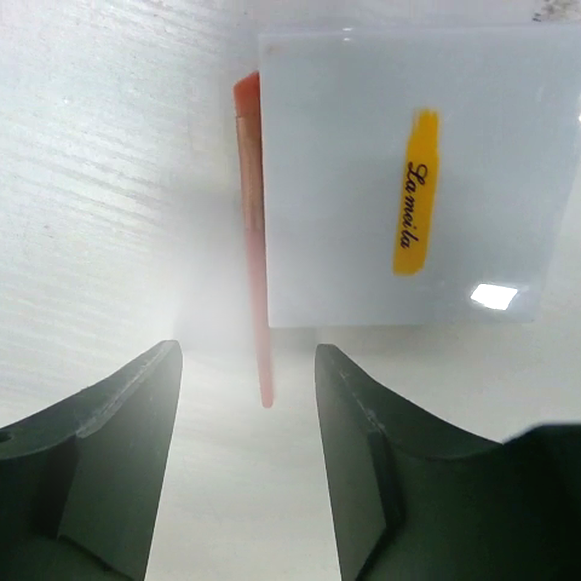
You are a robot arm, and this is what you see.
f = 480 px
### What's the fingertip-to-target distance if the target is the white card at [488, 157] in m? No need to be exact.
roughly 0.09 metres

